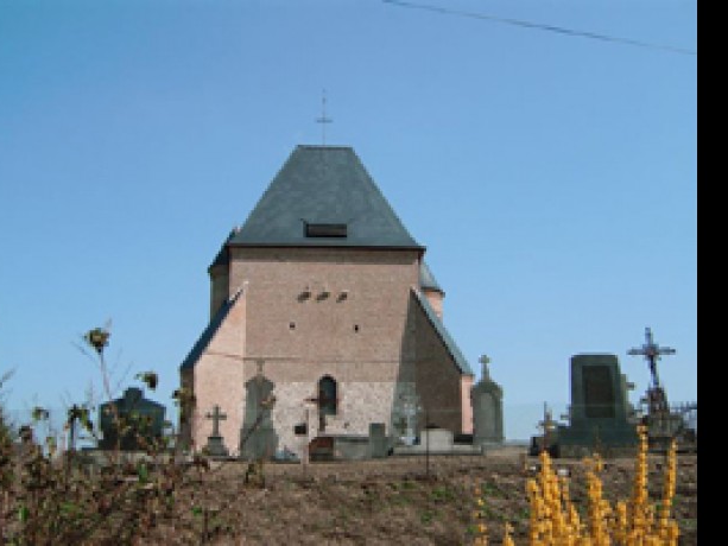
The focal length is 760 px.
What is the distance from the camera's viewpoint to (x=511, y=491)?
12.8 metres

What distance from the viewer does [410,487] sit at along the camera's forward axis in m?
12.7

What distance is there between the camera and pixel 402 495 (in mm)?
12264

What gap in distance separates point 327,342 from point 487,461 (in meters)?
12.0

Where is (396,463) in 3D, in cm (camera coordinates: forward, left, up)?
(1564, -66, -392)

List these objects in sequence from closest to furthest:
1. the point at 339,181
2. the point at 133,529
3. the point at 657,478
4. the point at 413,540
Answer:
the point at 133,529, the point at 413,540, the point at 657,478, the point at 339,181

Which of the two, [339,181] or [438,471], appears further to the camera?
[339,181]

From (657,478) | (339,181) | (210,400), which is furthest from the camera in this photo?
(339,181)

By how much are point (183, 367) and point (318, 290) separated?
5480mm

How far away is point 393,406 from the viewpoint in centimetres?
2615

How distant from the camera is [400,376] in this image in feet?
86.7

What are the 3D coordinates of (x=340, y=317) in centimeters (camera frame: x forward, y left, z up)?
(2677, 84, -157)

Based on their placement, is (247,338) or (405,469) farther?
(247,338)

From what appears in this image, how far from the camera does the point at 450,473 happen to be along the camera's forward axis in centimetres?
1348

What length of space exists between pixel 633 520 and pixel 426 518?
23.0 feet

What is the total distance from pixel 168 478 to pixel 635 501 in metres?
2.79

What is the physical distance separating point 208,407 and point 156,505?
19709mm

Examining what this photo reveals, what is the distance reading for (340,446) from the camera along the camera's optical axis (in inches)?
705

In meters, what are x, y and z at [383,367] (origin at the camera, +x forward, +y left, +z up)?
(26.47, -0.66, -3.29)

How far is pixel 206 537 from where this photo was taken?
178 inches

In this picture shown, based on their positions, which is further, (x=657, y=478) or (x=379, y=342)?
(x=379, y=342)

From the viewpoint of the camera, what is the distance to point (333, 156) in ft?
100

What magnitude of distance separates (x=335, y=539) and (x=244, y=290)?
55.5ft
